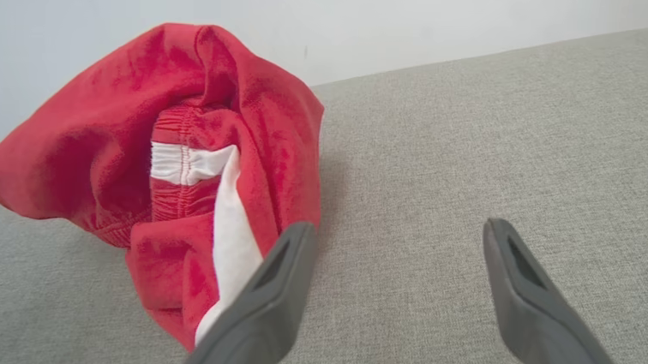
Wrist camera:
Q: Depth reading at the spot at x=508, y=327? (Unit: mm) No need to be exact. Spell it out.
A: Eighty millimetres.
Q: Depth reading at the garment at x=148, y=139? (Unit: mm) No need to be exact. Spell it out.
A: Two hundred twenty-seven millimetres.
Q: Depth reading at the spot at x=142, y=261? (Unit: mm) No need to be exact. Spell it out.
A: Two hundred seventeen millimetres.
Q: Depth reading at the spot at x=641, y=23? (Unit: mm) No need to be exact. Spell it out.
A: Five hundred thirty-six millimetres.
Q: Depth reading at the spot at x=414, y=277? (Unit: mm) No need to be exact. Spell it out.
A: Two hundred nine millimetres.
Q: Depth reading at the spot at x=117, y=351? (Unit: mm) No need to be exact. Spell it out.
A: Two hundred thirty-five millimetres.
